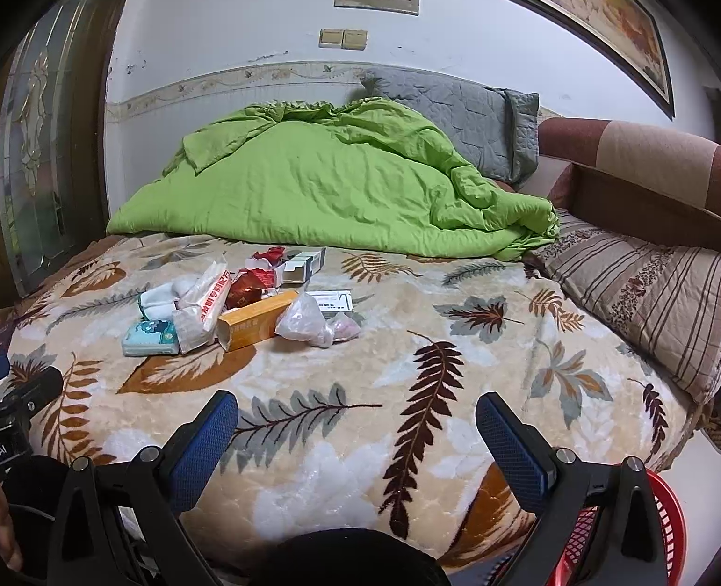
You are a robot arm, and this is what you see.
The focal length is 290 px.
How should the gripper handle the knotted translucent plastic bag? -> Grip it gently to avoid tearing
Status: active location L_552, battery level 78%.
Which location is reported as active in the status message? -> L_552
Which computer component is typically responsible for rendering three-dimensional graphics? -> The graphics processing unit (GPU)
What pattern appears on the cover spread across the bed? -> Large leaves
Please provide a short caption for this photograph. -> Gripper facing assorted items on a bed
quick q: the teal tissue pack at (150, 338) under 13 cm from the cam? -> Nope.
